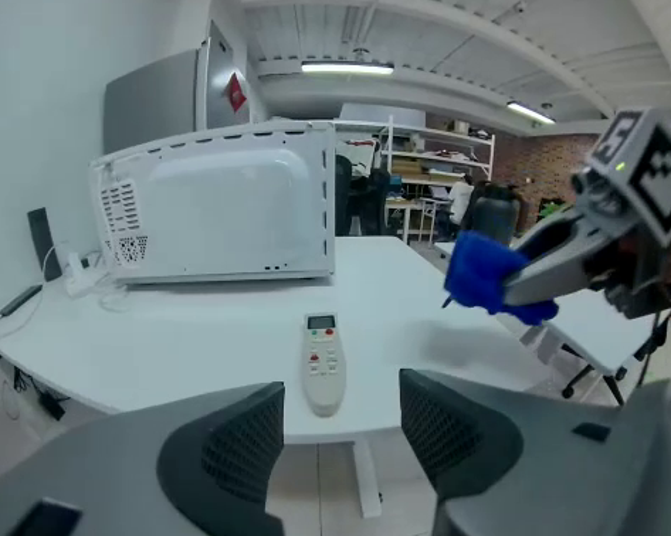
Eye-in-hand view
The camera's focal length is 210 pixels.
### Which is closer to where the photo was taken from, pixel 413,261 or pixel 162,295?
pixel 162,295

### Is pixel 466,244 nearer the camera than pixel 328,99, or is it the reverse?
pixel 466,244

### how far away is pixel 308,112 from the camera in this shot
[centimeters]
337.0 cm

